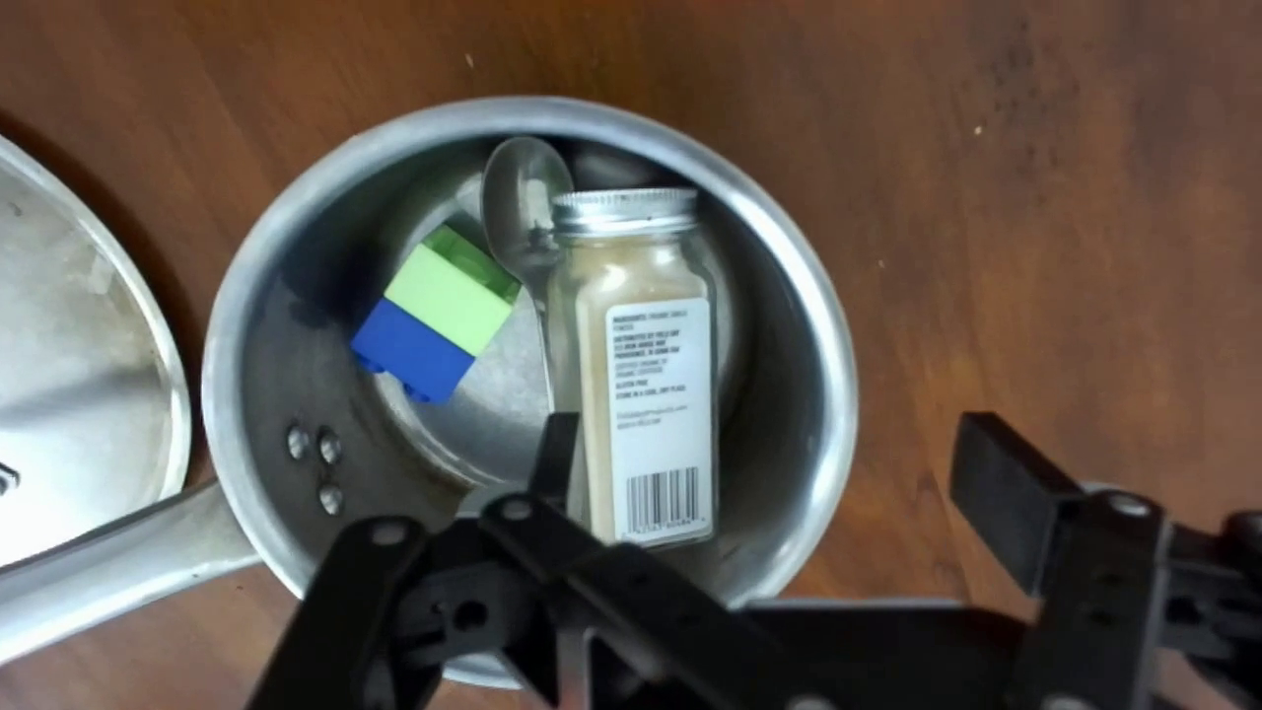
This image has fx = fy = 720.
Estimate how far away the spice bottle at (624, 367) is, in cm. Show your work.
Actual size ≈ 4.7 cm
Endpoints: (552, 369), (714, 365)
Size in the image = √((714 - 552)² + (369 - 365)²) = 162 px
Depth = focal length × actual size / size in the image = 720 × 4.7 / 162 = 20.9 cm
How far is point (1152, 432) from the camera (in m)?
0.279
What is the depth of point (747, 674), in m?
0.074
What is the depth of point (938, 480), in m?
0.280
